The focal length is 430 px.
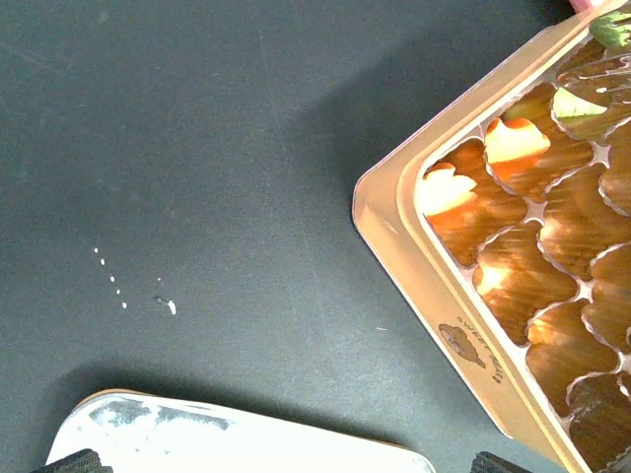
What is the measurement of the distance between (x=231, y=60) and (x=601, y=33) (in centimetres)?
16.4

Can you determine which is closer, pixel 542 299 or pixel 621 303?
pixel 542 299

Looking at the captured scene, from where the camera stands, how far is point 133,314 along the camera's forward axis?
0.601 feet

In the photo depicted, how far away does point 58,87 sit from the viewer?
0.173 metres

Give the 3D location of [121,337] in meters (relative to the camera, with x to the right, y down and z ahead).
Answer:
(-0.085, 0.044, 0.182)

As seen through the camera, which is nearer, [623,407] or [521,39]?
[623,407]

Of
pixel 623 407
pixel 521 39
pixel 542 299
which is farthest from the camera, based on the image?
pixel 521 39

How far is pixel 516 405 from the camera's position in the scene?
0.206 m

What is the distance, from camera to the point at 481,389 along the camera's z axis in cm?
22.8

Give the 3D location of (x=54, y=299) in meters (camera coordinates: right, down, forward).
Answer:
(-0.110, 0.026, 0.173)

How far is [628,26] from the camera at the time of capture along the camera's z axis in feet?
0.640

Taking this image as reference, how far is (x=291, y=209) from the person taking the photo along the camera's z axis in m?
0.207

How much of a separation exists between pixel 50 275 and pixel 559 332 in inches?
9.44

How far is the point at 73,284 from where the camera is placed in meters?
0.175

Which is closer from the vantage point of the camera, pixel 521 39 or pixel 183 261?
pixel 183 261

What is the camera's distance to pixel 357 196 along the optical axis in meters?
0.212

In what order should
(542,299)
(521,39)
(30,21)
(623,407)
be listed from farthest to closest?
1. (521,39)
2. (623,407)
3. (542,299)
4. (30,21)

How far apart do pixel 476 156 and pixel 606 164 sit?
60 mm

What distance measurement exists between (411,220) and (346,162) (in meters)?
0.060

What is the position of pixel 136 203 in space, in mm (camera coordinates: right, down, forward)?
(-79, -14, 183)

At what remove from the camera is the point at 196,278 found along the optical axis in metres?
0.192

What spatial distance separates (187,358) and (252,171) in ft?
0.298

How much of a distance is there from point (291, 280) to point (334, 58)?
111mm
